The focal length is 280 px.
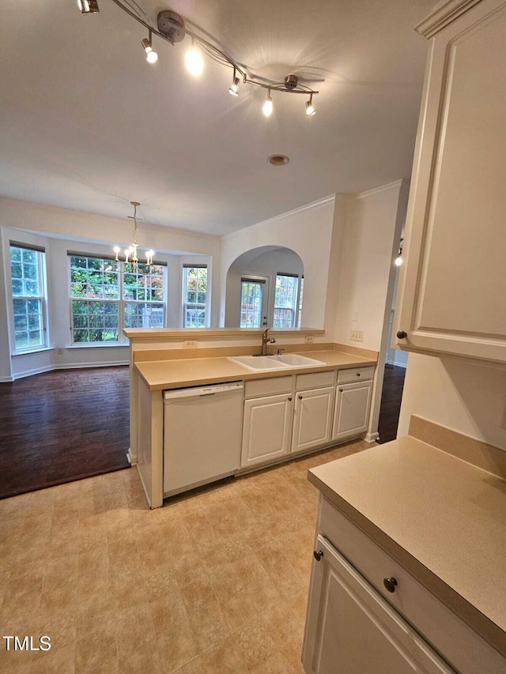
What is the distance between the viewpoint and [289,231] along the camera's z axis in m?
3.77

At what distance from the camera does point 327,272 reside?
3182 millimetres

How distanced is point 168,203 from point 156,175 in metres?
0.88

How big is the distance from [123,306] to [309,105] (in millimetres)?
5090

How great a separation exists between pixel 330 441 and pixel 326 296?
5.13ft

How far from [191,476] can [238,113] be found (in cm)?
251

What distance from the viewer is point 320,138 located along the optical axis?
203 centimetres

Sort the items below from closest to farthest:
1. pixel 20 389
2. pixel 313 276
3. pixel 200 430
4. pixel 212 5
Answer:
pixel 212 5
pixel 200 430
pixel 313 276
pixel 20 389

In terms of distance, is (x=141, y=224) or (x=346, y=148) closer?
(x=346, y=148)

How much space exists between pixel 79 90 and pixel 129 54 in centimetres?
50

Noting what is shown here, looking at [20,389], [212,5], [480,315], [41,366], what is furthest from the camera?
[41,366]

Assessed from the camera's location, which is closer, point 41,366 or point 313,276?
point 313,276

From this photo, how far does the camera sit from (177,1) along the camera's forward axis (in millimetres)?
1136

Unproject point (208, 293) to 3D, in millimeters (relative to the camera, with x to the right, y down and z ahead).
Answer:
(-917, -893, 5727)

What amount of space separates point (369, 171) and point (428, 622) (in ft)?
9.57

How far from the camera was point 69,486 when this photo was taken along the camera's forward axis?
2.14 m

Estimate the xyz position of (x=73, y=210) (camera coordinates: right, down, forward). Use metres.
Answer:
(-2.70, -1.91, 4.21)

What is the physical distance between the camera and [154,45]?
1.35 m

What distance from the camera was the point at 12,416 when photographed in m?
3.19

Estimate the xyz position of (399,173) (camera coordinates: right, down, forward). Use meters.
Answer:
(1.32, -1.47, 2.50)

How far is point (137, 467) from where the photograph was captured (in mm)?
2371

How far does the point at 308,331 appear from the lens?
3150 millimetres
